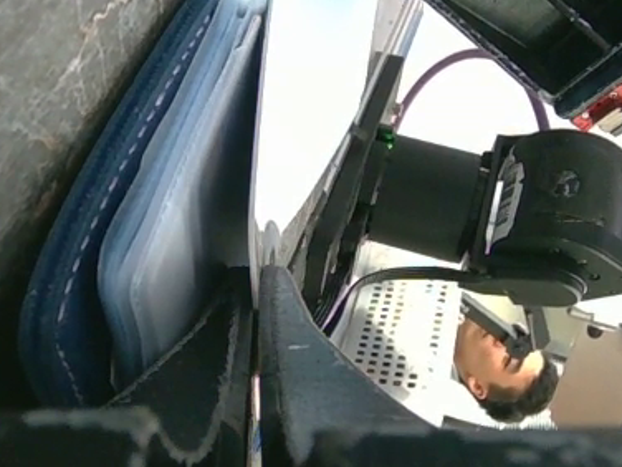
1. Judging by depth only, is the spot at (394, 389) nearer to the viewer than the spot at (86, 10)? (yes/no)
no
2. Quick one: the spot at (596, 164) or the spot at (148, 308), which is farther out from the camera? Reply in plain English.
Probably the spot at (596, 164).
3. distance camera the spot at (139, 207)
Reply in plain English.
Close to 9 centimetres.
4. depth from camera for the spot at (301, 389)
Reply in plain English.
9 centimetres or so.
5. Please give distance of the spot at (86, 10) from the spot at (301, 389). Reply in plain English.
Straight line: 5 centimetres.
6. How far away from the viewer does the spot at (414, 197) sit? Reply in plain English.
Roughly 38 centimetres from the viewpoint.
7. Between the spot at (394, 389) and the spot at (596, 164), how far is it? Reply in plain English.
Straight line: 38 centimetres.
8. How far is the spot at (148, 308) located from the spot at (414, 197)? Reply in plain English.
About 30 centimetres.
